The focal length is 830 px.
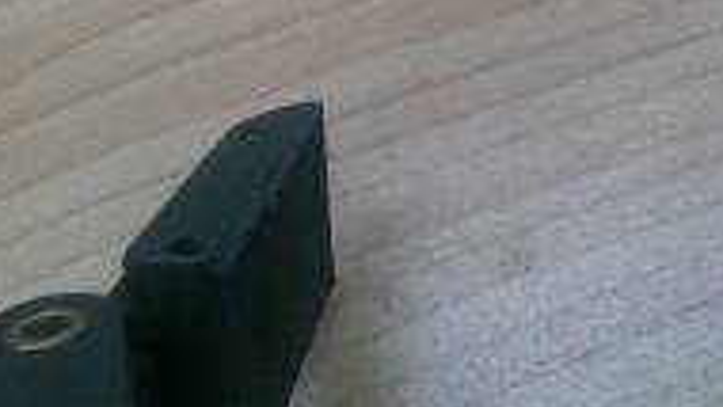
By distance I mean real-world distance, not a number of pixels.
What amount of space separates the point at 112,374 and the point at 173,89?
8.4 cm

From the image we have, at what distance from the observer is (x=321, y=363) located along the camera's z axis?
121 millimetres

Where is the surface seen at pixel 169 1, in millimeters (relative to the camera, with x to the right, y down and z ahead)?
(-34, -36, 150)

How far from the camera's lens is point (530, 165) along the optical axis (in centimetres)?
12.6

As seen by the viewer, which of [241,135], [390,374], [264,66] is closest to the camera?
[241,135]

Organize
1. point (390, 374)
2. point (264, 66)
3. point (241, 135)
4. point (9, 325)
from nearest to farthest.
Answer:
1. point (9, 325)
2. point (241, 135)
3. point (390, 374)
4. point (264, 66)

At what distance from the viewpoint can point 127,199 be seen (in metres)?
0.14

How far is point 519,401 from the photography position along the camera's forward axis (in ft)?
0.37

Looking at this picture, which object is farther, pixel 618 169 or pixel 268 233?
pixel 618 169

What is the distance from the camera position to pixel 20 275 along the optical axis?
13.6cm

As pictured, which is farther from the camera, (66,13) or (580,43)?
(66,13)

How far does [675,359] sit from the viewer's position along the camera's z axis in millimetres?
111

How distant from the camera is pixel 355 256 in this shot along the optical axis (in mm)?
126

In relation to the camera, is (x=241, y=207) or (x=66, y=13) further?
(x=66, y=13)

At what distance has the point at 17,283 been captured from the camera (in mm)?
135

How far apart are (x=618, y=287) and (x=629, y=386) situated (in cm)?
1.4

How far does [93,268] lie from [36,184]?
0.02m

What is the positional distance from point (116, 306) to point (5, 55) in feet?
0.31

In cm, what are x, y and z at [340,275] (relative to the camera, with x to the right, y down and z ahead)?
(-0.3, 1.0, 12.6)

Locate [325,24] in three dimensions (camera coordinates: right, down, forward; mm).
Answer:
(-6, -31, 142)

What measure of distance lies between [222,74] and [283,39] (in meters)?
0.01

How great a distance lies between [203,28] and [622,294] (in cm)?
8.3

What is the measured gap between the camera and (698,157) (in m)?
0.12
